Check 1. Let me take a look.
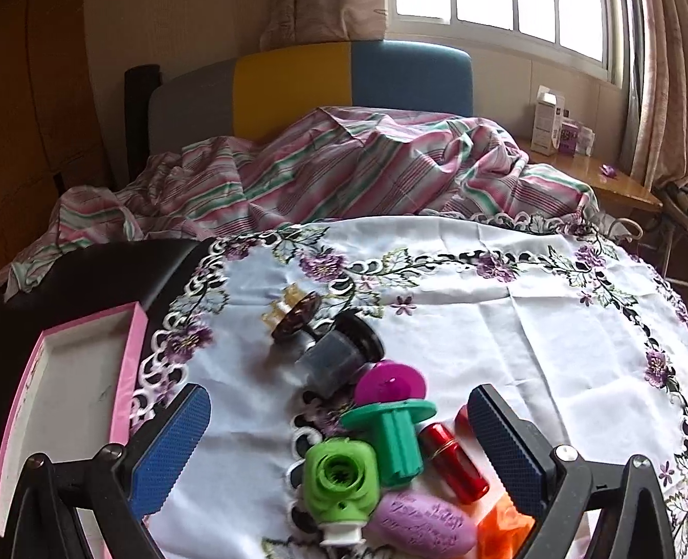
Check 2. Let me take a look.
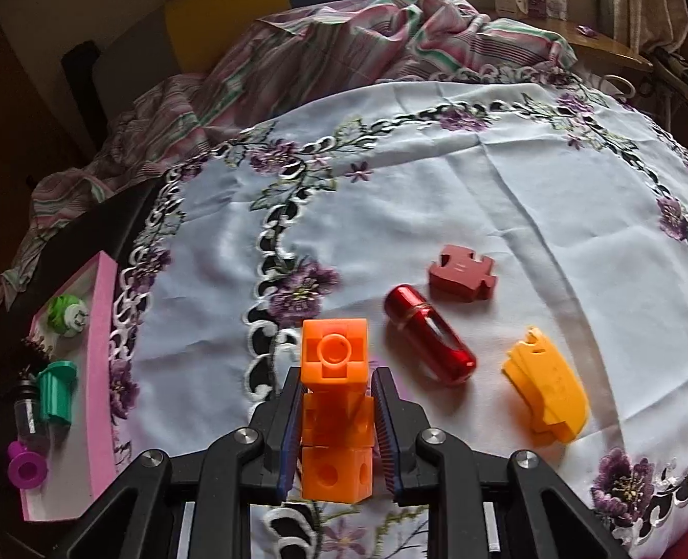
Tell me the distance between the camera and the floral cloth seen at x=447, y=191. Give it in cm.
26.9 cm
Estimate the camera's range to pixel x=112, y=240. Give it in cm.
38.3 cm
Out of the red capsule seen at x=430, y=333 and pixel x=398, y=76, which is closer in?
the red capsule seen at x=430, y=333
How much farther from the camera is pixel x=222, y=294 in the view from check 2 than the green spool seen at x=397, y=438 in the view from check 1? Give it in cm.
5.8 cm
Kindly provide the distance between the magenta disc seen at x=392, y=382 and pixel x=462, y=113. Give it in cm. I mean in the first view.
89.4 cm
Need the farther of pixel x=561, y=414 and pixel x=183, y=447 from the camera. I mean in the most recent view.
pixel x=183, y=447
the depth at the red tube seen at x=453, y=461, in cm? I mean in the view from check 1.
19.0 cm
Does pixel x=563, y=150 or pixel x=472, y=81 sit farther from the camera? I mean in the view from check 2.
pixel x=472, y=81
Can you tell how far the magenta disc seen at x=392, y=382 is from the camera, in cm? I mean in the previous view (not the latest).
24.0 cm
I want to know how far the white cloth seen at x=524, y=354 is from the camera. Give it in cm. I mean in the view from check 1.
28.6 cm
